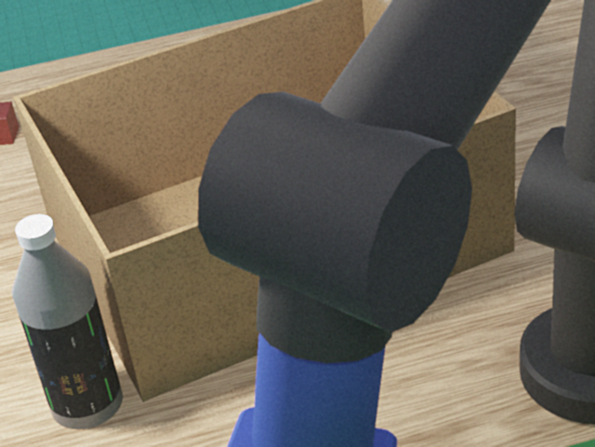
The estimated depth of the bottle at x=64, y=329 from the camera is 40.1 inches.
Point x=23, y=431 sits 43.1 inches from the camera.
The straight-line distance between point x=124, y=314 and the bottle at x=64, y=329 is 2.1 inches.
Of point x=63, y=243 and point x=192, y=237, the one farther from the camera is point x=63, y=243.
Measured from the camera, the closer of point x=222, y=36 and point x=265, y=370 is point x=265, y=370.
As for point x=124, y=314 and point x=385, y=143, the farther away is point x=124, y=314.
